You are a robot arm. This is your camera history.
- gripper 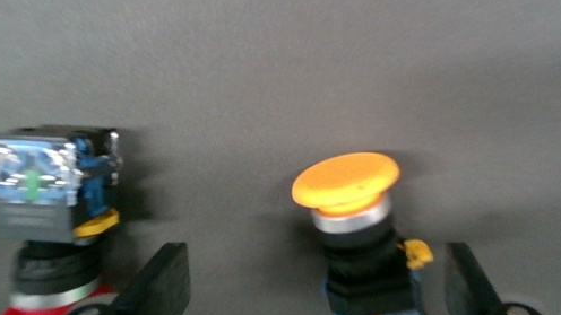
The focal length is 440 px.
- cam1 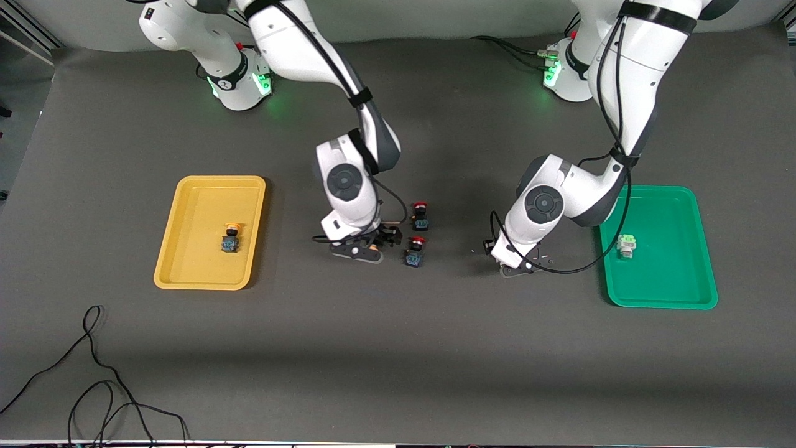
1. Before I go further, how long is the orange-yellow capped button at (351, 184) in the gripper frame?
Approx. 0.039 m
